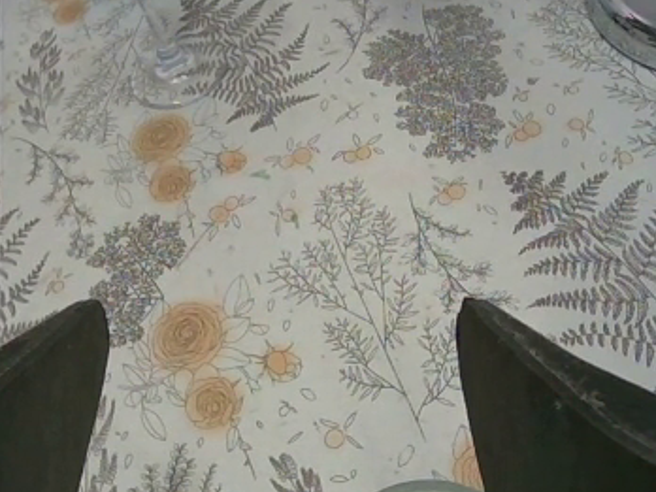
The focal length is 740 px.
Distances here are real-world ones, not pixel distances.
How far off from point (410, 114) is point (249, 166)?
0.101m

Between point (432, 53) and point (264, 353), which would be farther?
point (432, 53)

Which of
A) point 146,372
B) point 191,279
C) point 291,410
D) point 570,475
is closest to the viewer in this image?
point 570,475

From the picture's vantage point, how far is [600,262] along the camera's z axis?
1.216ft

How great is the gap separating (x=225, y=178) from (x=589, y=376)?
35.7 centimetres

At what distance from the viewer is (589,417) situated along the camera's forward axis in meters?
0.090

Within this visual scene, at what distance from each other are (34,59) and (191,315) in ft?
0.894

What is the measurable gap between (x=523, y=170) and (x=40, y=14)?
1.306ft

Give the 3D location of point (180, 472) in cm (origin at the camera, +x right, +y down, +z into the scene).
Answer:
(-7.0, 10.7, 35.0)

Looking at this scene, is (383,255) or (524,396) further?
(383,255)

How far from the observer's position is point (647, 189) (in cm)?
38.8

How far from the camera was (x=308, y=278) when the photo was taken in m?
0.395

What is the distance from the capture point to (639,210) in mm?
383

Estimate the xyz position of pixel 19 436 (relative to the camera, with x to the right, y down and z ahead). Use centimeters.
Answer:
(-4.3, 2.7, 10.2)

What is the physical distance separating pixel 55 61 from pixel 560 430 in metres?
0.519

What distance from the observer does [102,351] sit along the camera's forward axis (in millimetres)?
150

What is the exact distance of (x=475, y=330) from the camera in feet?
0.461

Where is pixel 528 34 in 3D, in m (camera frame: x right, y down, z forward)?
(0.124, -0.131, 0.462)

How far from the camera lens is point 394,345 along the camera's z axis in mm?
366

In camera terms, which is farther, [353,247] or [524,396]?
[353,247]

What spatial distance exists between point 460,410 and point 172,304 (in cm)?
16.2

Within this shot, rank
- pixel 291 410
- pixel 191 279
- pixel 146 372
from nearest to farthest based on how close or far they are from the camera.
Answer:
pixel 291 410 < pixel 146 372 < pixel 191 279

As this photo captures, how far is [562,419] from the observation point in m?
0.098
